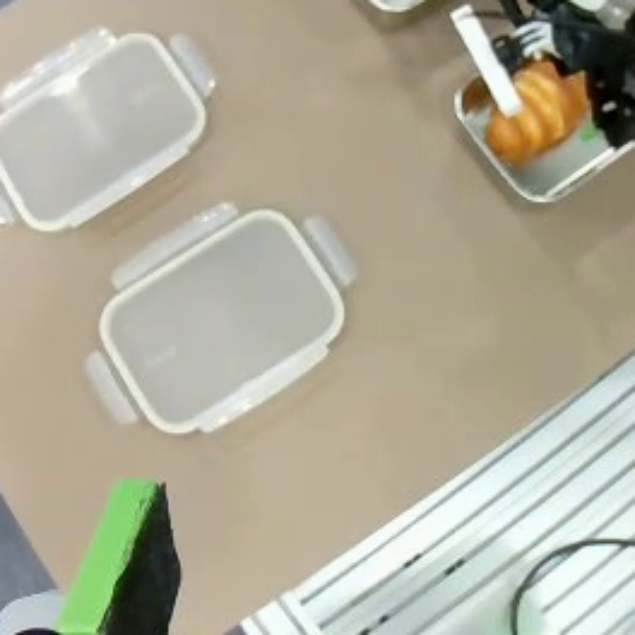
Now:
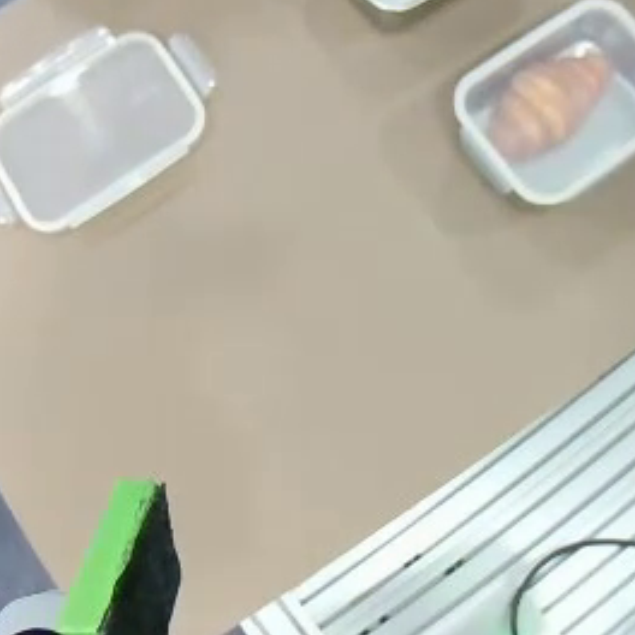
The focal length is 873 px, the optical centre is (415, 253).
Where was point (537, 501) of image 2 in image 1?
[537, 500]
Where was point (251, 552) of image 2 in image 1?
[251, 551]
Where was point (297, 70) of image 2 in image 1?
[297, 70]
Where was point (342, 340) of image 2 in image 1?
[343, 339]
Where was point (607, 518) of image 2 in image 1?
[607, 518]
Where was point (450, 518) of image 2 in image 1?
[451, 517]
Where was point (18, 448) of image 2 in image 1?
[18, 447]
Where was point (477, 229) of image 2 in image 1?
[477, 229]
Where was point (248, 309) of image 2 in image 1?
[249, 308]
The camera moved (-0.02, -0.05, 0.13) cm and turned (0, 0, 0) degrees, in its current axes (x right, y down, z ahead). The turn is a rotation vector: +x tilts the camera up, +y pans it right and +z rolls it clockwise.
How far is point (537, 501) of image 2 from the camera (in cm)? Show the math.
Same point in image 1: (537, 500)
Lens distortion: too large to triangulate
Depth by eye ~ 82.7 cm
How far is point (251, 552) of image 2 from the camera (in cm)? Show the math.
Same point in image 1: (251, 551)
Lens distortion: too large to triangulate
Depth by eye ~ 66.8 cm
